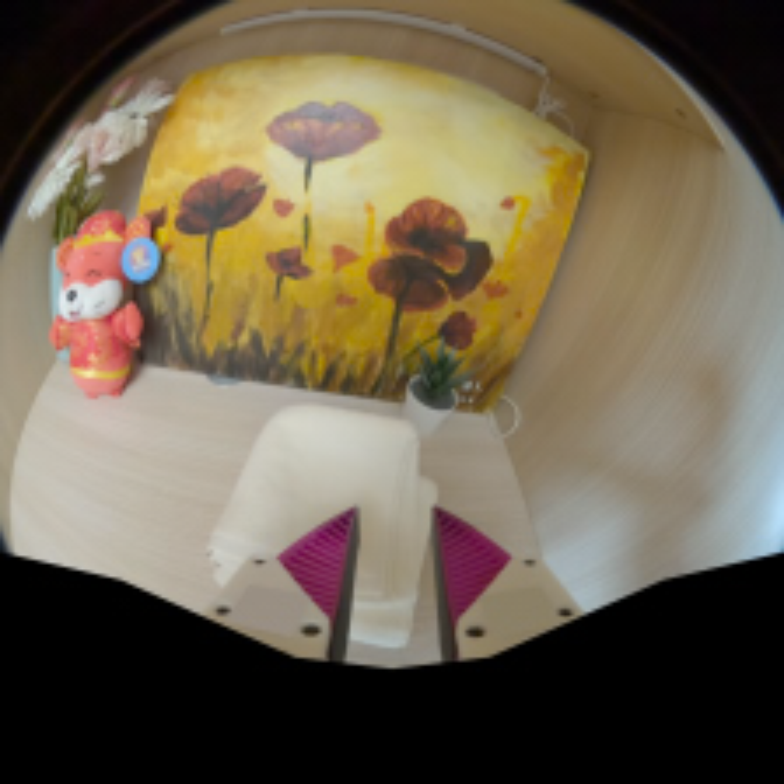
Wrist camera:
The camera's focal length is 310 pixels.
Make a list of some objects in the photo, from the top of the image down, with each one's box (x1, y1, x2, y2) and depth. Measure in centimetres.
- poppy flower painting: [140, 56, 588, 413], 25.2 cm
- potted green plant: [402, 336, 472, 438], 34.1 cm

